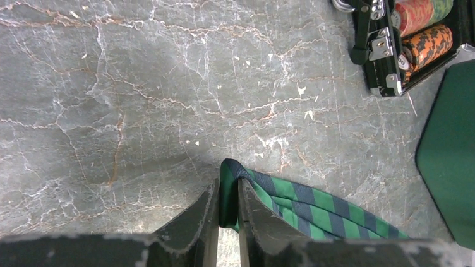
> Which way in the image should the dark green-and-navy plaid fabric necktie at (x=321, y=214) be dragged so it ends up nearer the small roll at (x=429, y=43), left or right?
Right
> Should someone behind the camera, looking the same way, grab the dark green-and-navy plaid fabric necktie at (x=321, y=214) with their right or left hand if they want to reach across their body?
Left
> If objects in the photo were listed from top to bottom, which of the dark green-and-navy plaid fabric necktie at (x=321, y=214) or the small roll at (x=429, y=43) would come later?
The dark green-and-navy plaid fabric necktie
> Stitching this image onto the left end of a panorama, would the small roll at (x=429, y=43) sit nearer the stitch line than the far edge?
Yes
